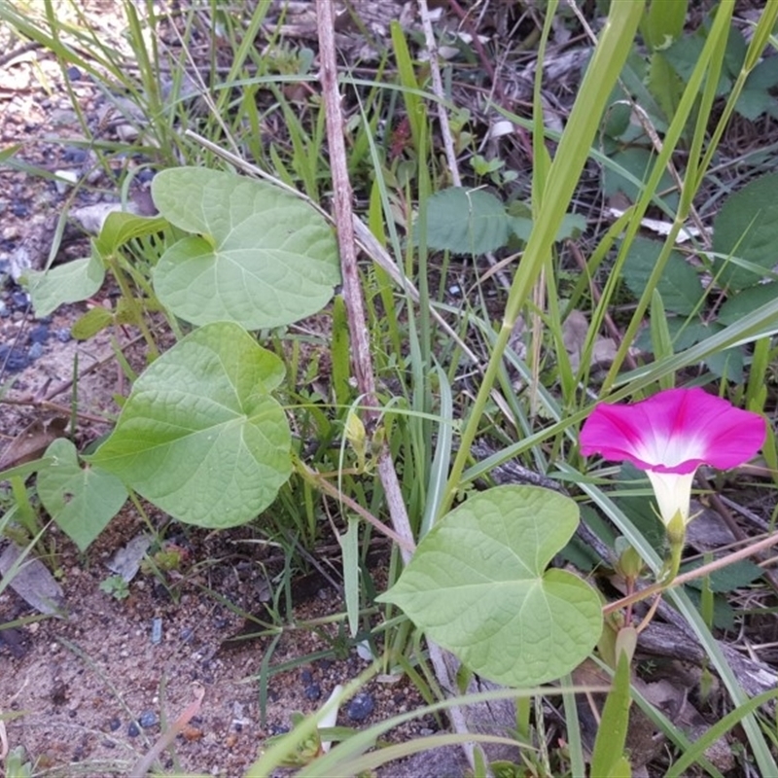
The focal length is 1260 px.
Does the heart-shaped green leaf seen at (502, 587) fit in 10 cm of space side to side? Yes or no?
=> Yes.
